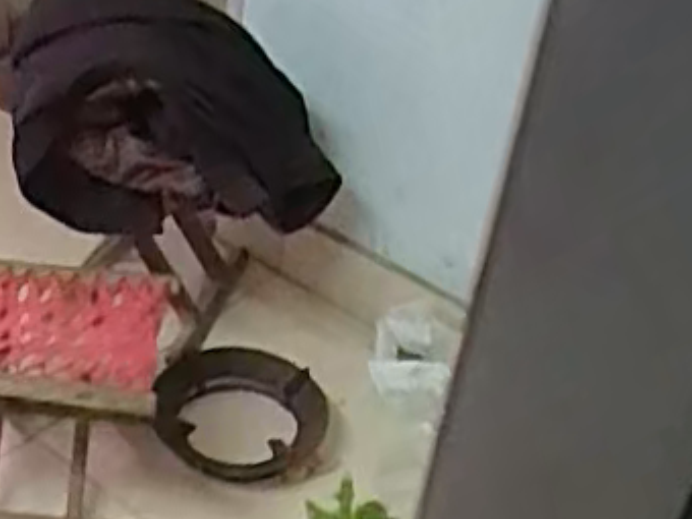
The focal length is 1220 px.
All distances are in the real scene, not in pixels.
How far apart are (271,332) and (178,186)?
561 millimetres

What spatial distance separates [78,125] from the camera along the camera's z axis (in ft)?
5.388

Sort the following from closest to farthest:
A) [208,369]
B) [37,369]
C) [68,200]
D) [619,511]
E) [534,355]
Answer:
[534,355]
[619,511]
[37,369]
[68,200]
[208,369]

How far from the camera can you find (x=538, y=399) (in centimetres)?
42.4

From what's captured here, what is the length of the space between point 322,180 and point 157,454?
1.523ft

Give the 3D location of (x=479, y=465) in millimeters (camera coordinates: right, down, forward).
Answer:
(46, 72, 436)

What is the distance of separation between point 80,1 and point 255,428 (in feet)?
2.128

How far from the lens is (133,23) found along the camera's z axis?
1.575 m

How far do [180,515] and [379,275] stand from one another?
0.608 meters

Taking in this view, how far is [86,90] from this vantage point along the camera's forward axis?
5.259ft

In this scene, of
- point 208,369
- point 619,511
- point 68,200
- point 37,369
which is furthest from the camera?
point 208,369

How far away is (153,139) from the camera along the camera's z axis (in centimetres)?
167.1

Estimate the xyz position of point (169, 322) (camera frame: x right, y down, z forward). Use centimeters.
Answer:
(-26.9, 9.7, 185.6)

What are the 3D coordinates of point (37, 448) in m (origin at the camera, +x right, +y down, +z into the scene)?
(-0.437, 0.270, 1.691)

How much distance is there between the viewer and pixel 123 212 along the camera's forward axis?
1699 millimetres

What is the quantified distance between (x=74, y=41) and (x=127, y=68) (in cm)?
8.0

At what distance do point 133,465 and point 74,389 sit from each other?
0.348 metres

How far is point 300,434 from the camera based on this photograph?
5.770ft

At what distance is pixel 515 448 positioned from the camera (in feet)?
1.424

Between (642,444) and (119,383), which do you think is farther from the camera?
(119,383)

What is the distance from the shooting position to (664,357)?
1.385ft

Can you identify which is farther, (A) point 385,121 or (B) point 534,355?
(A) point 385,121

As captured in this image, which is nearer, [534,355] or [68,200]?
[534,355]
